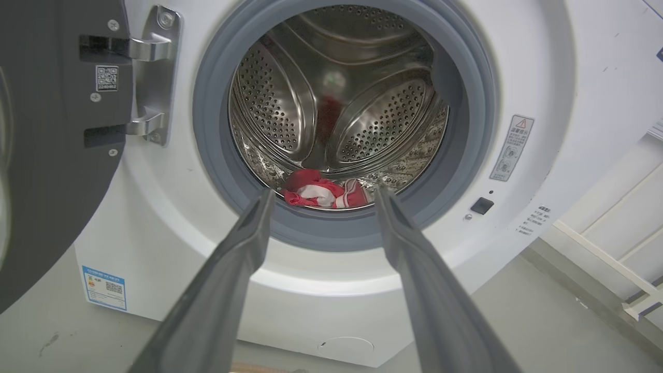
Operator: I'd like the distance from the camera to the clothes at column 323, row 189.
Robot: 47.0 cm.
Operator: please estimate depth for the spot at pixel column 432, row 285
Robot: 6.4 cm.
Operator: What is the distance between the camera and the spot at pixel column 207, row 50?
Robot: 25.1 cm.
Operator: Please determine whether the spot at pixel column 89, row 204 is closer to the camera than the spot at pixel column 213, row 220. (yes/no)
Robot: Yes.
